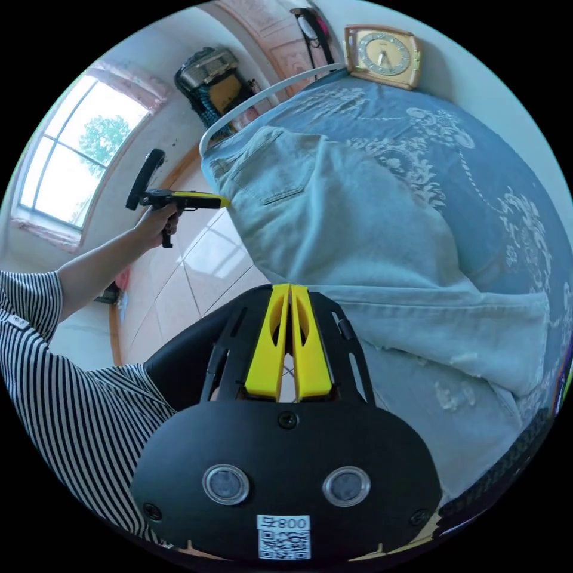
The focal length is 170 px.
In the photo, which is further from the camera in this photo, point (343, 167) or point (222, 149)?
point (222, 149)

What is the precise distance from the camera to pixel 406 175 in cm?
34.7

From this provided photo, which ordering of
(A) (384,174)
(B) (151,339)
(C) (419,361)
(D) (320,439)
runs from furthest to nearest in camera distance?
(B) (151,339) → (A) (384,174) → (C) (419,361) → (D) (320,439)

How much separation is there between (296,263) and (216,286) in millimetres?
1376

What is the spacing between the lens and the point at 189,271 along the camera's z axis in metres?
1.776

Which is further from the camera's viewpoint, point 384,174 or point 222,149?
point 222,149

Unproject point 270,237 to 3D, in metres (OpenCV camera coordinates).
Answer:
(-0.051, -0.142, 0.434)

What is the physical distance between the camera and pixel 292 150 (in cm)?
44.8

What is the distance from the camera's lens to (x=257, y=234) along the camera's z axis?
0.449 meters

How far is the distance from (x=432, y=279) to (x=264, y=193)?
0.507 meters

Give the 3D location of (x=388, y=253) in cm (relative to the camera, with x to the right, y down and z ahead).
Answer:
(20.8, -7.8, 31.3)

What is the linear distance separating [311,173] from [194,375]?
663 millimetres

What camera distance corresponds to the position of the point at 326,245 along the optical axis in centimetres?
37.1

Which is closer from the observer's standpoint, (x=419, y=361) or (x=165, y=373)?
(x=419, y=361)

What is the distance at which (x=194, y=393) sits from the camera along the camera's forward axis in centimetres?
37.3

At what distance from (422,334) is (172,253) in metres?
2.664

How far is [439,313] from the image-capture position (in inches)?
9.77

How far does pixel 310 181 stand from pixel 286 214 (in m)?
0.131

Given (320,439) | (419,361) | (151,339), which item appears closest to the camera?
(320,439)

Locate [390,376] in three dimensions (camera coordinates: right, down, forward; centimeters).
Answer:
(19.0, 16.0, 25.8)

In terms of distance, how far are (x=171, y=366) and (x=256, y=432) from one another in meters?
0.485

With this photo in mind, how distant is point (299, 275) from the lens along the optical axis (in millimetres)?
386

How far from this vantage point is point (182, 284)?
1.794 metres
